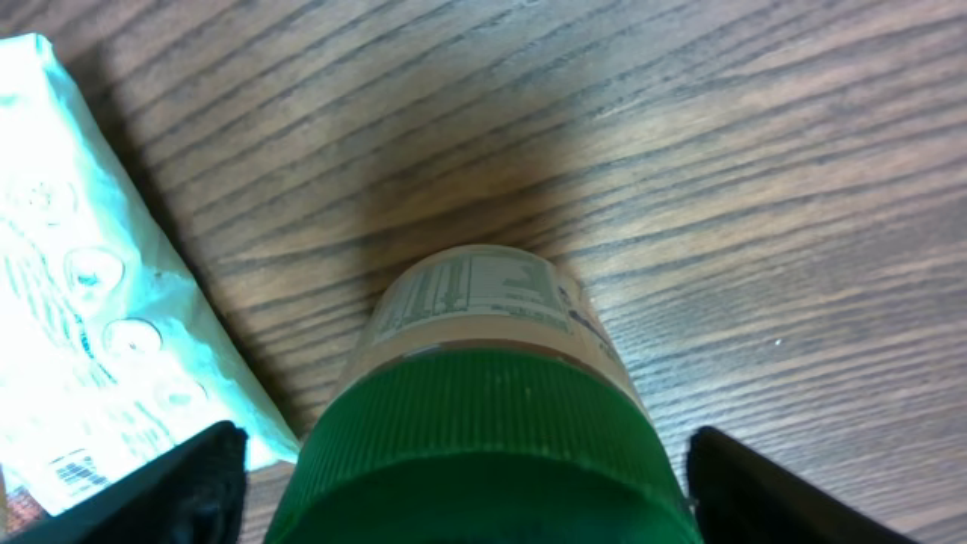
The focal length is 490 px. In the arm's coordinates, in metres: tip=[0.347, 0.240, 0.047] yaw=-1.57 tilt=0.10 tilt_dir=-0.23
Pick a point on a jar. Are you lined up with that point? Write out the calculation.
Jar: at (476, 309)
Where the gripper would land: (475, 329)
Offset right in the image ~ 0.000 m
Offset up in the image ~ 0.028 m
Image right, in the arm's axes = (cos(yaw), sin(yaw)) = (cos(-1.57), sin(-1.57)) = (0.001, -1.000)
Image up, in the arm's axes = (-sin(yaw), cos(yaw)) = (1.000, 0.001)
Move = offset right * image right + offset up * image up = 0.000 * (0.001, -1.000) + 0.028 * (1.000, 0.001) = (0.028, 0.000) m
New position = tip + move = (0.347, 0.240) + (0.028, 0.000) = (0.375, 0.240) m
Distance to move = sqrt(0.028**2 + 0.000**2) = 0.028 m
Lined up (within 0.02 m)? 0.028 >= 0.02, so no
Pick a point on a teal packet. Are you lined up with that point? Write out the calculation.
Teal packet: at (91, 348)
Where the gripper would land: (475, 329)
Offset right in the image ~ -0.094 m
Offset up in the image ~ 0.007 m (measured in the arm's xy plane; from this camera angle, the point appears below the landing spot)
Image right, in the arm's axes = (cos(yaw), sin(yaw)) = (cos(-1.57), sin(-1.57)) = (0.001, -1.000)
Image up, in the arm's axes = (-sin(yaw), cos(yaw)) = (1.000, 0.001)
Move = offset right * image right + offset up * image up = -0.094 * (0.001, -1.000) + 0.007 * (1.000, 0.001) = (0.007, 0.094) m
New position = tip + move = (0.347, 0.240) + (0.007, 0.094) = (0.354, 0.334) m
Distance to move = sqrt(0.007**2 + 0.094**2) = 0.094 m
Lined up (within 0.02 m)? 0.094 >= 0.02, so no
